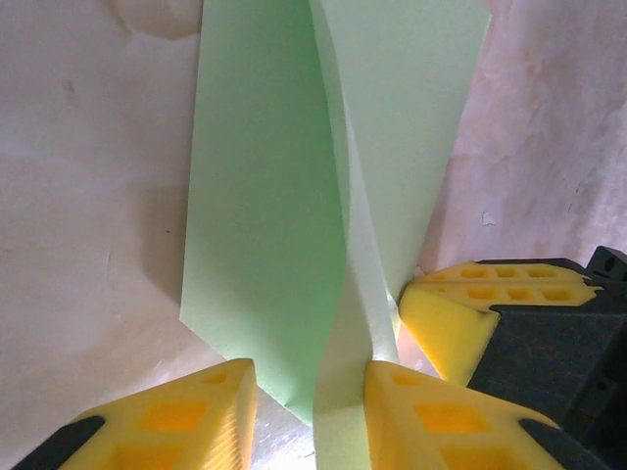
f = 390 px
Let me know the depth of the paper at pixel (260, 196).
10.0 cm
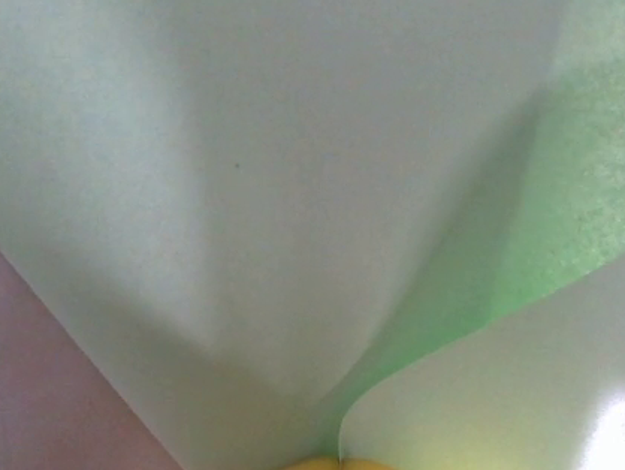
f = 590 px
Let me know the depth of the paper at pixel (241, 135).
7.6 cm
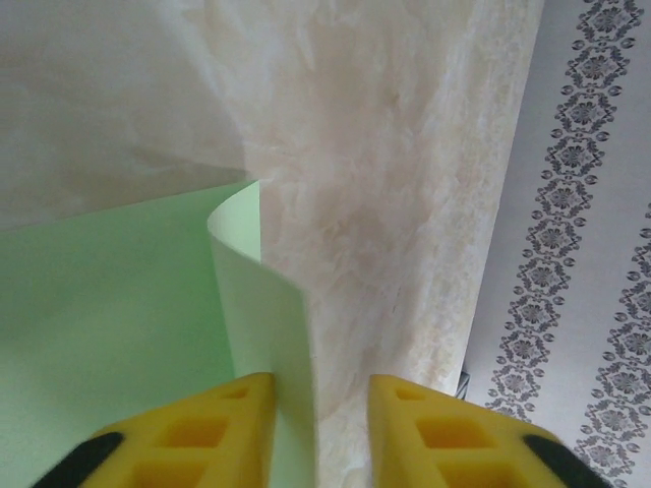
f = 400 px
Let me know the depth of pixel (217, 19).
12.3 cm
